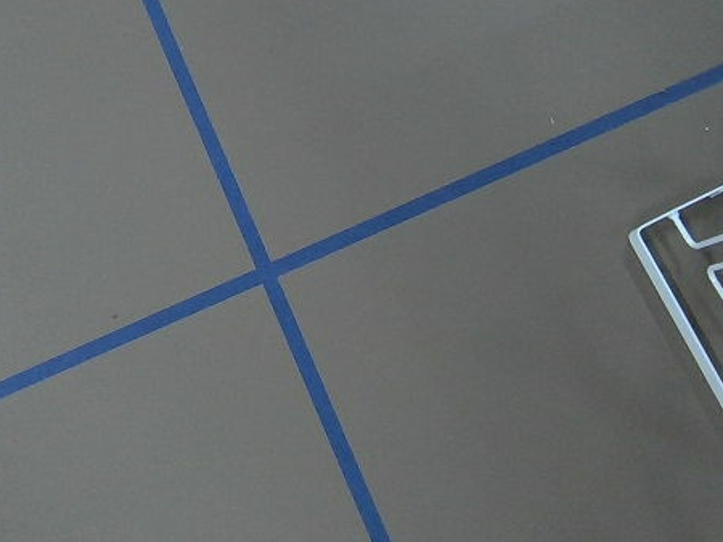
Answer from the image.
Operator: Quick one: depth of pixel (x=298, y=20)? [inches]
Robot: Roughly 18.9 inches.
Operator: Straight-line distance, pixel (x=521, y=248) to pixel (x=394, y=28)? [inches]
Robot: Roughly 6.4 inches.
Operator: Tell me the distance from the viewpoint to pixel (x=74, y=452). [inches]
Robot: Roughly 17.5 inches.
